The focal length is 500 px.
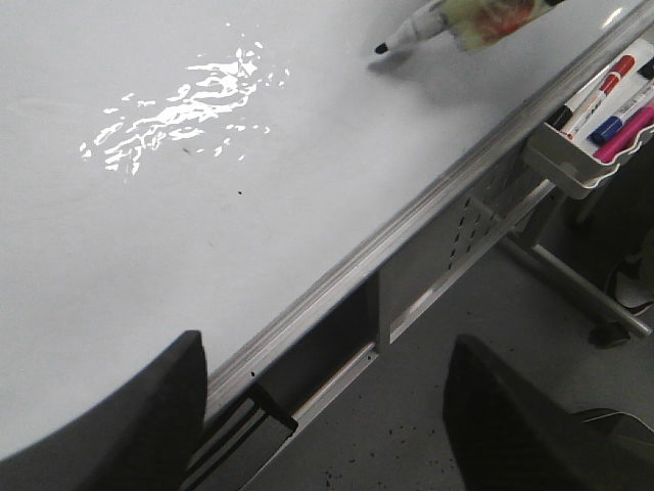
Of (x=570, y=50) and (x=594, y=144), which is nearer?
(x=570, y=50)

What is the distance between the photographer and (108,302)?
23.9 centimetres

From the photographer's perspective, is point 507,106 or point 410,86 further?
point 507,106

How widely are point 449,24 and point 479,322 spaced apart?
964 mm

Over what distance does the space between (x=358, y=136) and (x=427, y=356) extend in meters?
0.887

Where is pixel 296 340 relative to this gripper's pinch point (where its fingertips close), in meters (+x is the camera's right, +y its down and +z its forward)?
(-0.017, 0.032, 0.170)

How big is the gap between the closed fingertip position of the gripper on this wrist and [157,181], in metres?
0.158

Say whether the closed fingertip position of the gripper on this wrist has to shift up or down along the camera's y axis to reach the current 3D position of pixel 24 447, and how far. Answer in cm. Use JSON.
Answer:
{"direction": "down", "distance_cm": 6.9}

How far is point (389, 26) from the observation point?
0.931ft

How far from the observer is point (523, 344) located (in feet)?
3.572

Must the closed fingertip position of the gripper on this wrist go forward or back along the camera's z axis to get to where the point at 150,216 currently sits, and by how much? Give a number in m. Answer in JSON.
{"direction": "forward", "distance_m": 0.126}

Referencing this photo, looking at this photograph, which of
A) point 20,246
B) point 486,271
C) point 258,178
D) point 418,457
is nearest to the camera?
point 20,246

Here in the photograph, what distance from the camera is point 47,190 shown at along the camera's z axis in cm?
22.0

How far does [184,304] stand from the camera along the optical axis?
25.7 cm

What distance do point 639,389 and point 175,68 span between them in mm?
1136

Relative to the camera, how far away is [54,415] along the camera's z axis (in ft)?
0.779

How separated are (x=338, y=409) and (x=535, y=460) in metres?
1.037

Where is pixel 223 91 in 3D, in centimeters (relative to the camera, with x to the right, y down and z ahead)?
(-5.1, -6.5, 24.8)

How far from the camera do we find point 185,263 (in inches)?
10.00

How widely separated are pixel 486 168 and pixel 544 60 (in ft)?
0.280

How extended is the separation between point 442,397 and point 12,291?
96.2 centimetres

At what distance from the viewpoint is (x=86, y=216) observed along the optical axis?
0.229m

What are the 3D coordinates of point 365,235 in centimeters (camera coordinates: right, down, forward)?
(2.2, 0.6, 30.1)

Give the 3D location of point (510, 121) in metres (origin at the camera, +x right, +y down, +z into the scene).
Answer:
(0.121, -0.069, 0.337)

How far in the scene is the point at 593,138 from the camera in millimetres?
513

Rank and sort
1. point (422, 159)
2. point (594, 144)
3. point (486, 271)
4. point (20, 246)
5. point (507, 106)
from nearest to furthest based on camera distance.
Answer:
point (20, 246) → point (422, 159) → point (507, 106) → point (594, 144) → point (486, 271)

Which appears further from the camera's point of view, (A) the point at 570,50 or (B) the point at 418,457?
(B) the point at 418,457
